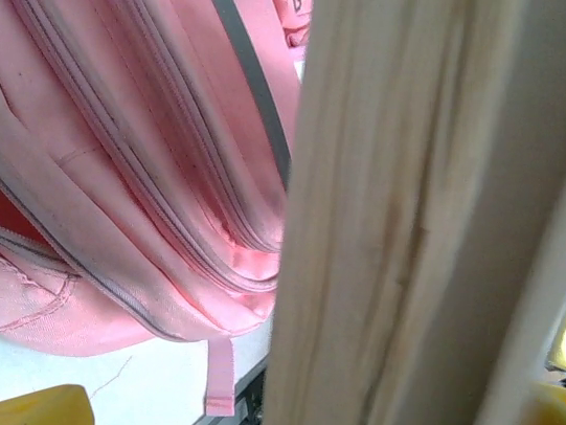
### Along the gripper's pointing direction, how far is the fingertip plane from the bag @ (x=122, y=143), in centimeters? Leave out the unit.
11

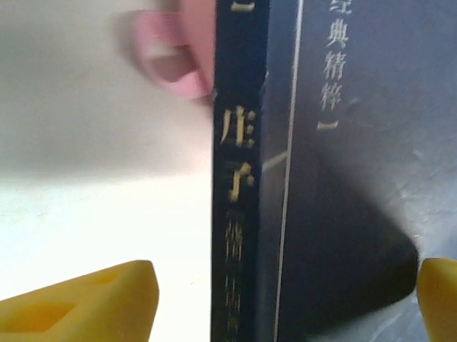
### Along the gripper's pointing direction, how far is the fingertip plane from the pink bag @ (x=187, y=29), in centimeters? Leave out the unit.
19

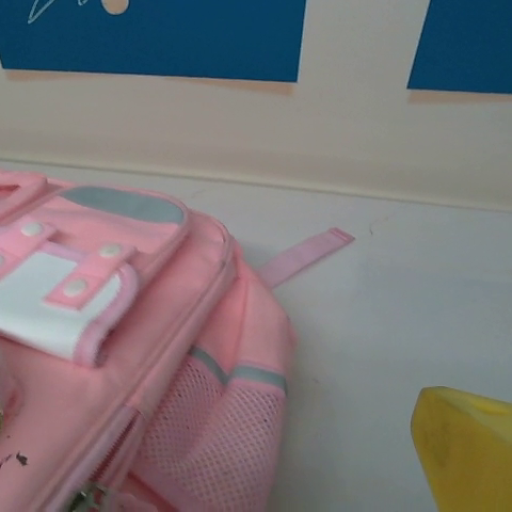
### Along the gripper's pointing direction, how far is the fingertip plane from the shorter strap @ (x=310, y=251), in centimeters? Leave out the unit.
33

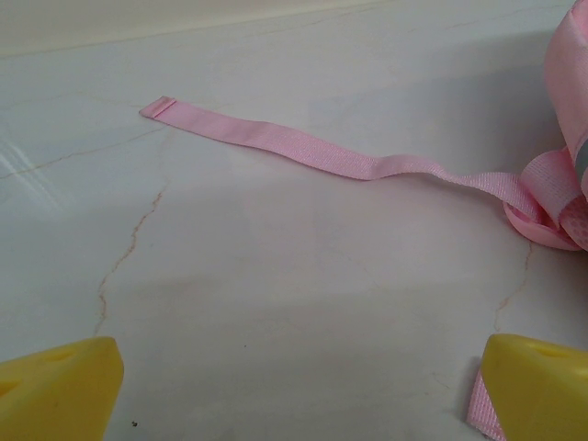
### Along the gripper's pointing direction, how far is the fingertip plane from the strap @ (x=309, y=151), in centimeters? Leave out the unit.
16

